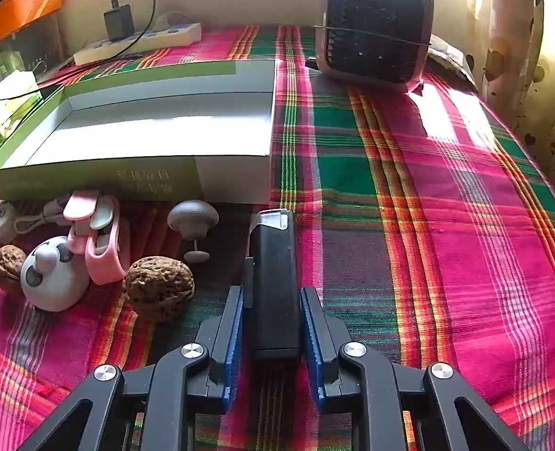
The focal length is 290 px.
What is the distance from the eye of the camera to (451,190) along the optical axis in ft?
0.581

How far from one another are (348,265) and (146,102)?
0.789 feet

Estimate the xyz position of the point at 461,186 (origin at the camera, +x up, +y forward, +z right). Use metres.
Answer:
(0.028, 0.180, 0.136)

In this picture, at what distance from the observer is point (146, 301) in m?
0.104

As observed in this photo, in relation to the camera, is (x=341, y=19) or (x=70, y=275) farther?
(x=341, y=19)

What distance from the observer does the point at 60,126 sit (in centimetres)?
22.9

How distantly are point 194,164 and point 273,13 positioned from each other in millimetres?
491

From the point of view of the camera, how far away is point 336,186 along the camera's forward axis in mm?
175

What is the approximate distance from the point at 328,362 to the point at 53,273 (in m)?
0.134

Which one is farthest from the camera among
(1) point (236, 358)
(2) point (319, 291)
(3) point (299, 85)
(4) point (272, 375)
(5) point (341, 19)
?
(3) point (299, 85)

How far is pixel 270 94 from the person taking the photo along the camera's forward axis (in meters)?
0.245

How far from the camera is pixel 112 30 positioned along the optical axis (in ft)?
1.198

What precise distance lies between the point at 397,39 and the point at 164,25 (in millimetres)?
396

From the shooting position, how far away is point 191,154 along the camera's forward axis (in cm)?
13.3

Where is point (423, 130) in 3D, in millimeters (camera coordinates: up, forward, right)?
(86, 227, 133)

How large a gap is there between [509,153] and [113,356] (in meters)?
0.360

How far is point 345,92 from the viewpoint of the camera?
261mm

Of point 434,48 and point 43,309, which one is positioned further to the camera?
point 434,48

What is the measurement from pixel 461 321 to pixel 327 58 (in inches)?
10.28

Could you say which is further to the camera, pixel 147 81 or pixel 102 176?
pixel 147 81

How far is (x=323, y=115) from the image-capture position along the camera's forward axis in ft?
0.754

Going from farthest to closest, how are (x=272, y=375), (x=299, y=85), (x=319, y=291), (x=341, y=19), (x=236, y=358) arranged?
(x=299, y=85)
(x=341, y=19)
(x=319, y=291)
(x=272, y=375)
(x=236, y=358)

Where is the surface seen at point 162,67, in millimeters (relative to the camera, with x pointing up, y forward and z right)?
(149, 226, -107)
